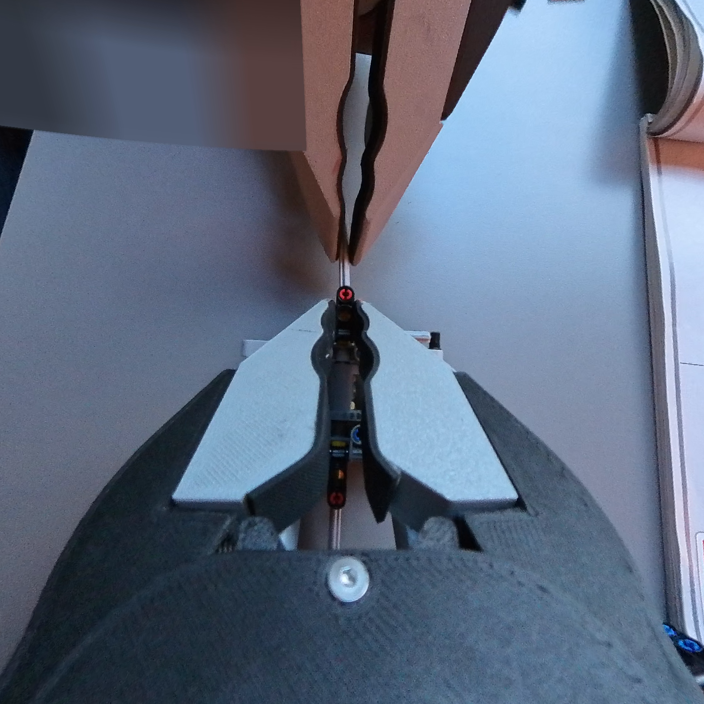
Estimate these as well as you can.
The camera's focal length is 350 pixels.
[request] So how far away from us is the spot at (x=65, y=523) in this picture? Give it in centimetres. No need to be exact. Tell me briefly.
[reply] From where the picture was taken, the spot at (x=65, y=523) is about 15 cm away.
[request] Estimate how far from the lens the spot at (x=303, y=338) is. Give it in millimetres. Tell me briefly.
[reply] The camera sees the spot at (x=303, y=338) at a depth of 109 mm.
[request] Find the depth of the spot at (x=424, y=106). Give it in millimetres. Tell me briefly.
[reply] The camera is separated from the spot at (x=424, y=106) by 121 mm.
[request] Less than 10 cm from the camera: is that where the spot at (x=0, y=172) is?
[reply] Nope.
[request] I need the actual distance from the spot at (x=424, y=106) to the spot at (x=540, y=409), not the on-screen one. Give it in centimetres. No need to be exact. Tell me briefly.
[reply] Measured point to point, the spot at (x=424, y=106) and the spot at (x=540, y=409) are 14 cm apart.
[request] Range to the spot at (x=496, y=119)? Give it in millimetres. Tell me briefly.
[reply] Relative to the camera, the spot at (x=496, y=119) sits at a depth of 192 mm.
